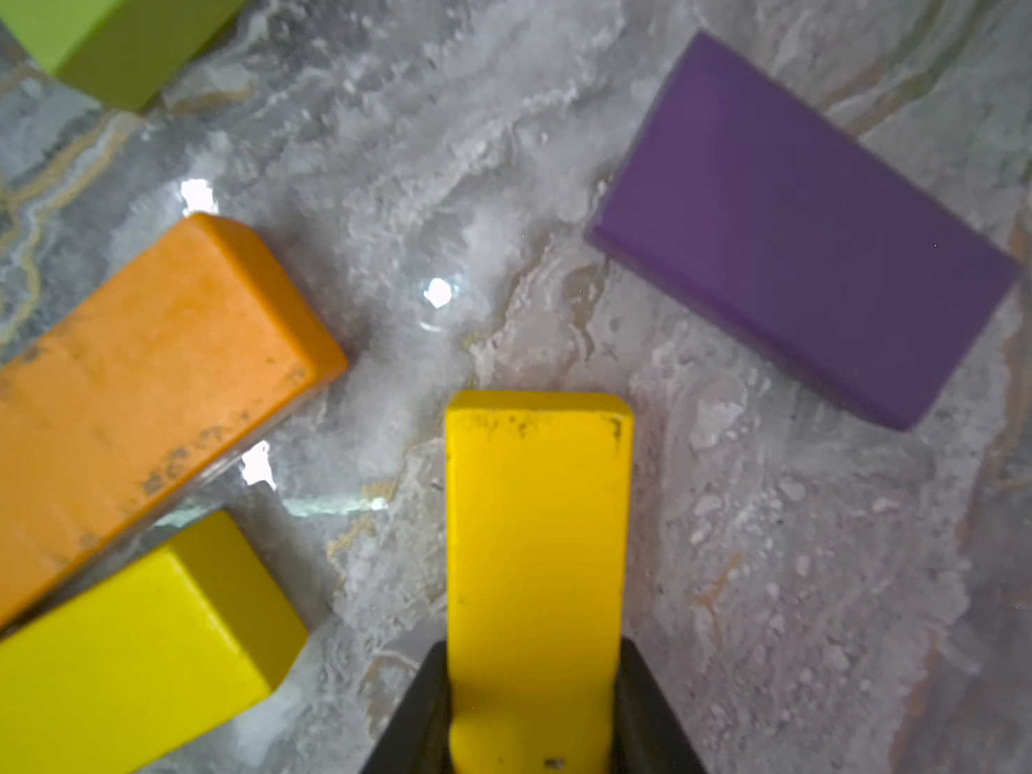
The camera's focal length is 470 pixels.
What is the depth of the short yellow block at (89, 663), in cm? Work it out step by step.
Actual size ≈ 3.0 cm
Edges: (56, 608), (149, 763)
Apparent size = √((149 − 56)² + (763 − 608)²) = 181 px
Distance = focal length × actual size / apparent size = 470 × 3.0 / 181 = 7.8 cm
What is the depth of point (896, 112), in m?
0.081
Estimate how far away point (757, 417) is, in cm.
9.0
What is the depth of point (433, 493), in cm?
9.1
